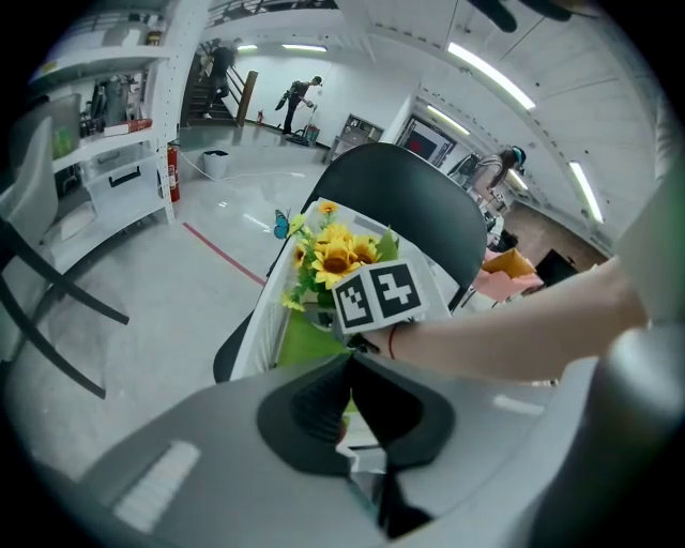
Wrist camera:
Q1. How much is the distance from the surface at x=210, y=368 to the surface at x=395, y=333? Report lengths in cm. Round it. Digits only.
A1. 70

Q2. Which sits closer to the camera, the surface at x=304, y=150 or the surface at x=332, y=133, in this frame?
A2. surface at x=304, y=150

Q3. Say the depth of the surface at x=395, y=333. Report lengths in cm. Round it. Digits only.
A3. 18

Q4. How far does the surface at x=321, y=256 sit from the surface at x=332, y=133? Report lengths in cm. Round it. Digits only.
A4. 430

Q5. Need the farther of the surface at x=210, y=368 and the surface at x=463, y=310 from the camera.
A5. surface at x=463, y=310

